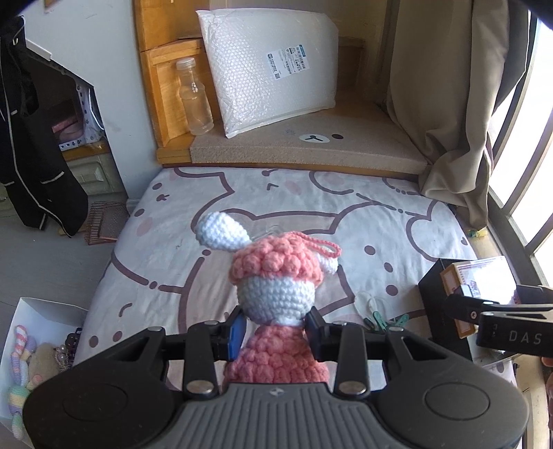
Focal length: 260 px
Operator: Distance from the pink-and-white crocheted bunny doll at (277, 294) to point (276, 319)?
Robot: 1.3 centimeters
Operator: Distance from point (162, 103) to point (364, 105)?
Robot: 64.3 centimeters
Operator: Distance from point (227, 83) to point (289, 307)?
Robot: 52.1 centimeters
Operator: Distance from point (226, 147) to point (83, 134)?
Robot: 40.6 centimeters
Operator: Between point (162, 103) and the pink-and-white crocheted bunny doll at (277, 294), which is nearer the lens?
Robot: the pink-and-white crocheted bunny doll at (277, 294)
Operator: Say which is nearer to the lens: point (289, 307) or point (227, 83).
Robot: point (289, 307)
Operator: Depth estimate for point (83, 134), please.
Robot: 47.8 centimeters
